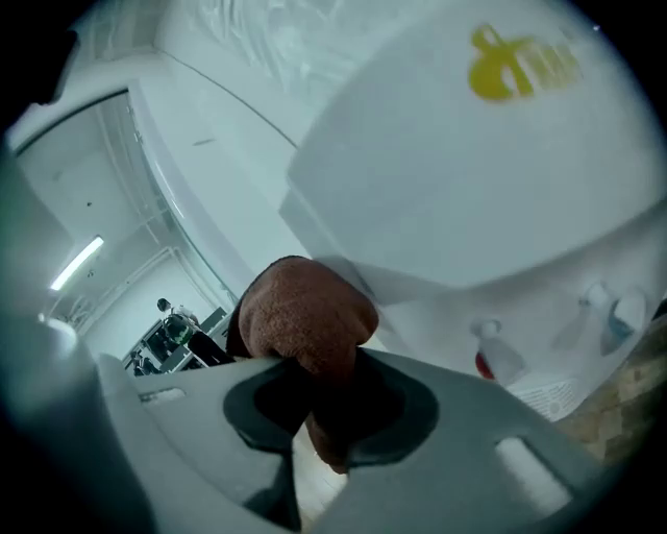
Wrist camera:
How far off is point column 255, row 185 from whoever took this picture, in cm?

around 51.4 cm

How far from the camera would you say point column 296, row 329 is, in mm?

around 82 mm

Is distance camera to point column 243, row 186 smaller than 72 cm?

yes

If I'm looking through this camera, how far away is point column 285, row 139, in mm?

around 345 mm

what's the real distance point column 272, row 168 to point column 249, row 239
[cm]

around 24.3 cm

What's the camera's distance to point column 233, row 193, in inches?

around 18.9 in

